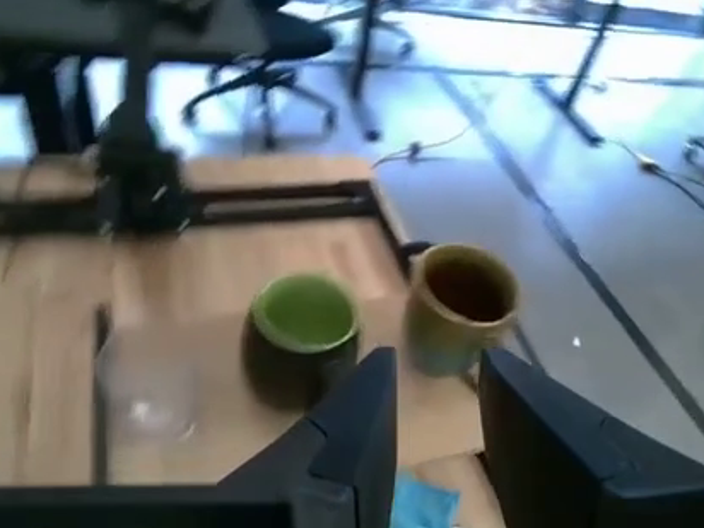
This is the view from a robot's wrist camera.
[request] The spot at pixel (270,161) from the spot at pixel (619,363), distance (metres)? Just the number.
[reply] 1.63
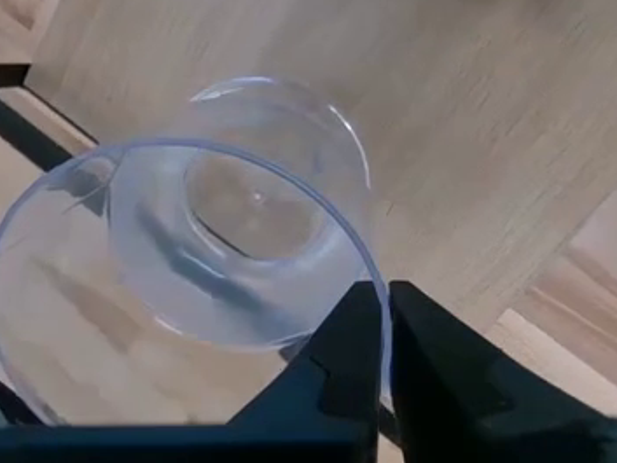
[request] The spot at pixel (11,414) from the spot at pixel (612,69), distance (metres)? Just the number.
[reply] 0.51
